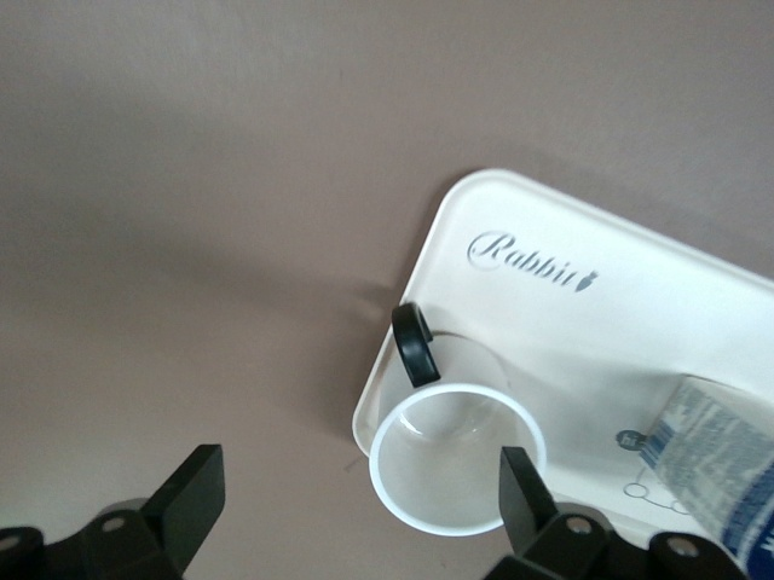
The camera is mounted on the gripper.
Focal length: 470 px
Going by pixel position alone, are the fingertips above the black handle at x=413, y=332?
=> No.
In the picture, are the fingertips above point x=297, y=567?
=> Yes.
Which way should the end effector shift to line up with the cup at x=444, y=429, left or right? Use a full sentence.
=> To line up with the cup at x=444, y=429, the gripper must shift right.
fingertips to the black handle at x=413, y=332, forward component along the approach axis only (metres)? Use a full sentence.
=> Looking down the gripper's axis, the fingertips are behind the black handle at x=413, y=332 by 0.09 metres.
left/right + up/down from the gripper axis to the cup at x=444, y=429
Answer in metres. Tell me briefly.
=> Shift 0.05 metres to the right and 0.05 metres down.
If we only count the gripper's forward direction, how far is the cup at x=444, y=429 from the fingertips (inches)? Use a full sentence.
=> The cup at x=444, y=429 lies ahead of the gripper tips, along the gripper axis, by 7 inches.
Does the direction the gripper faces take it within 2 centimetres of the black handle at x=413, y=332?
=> no
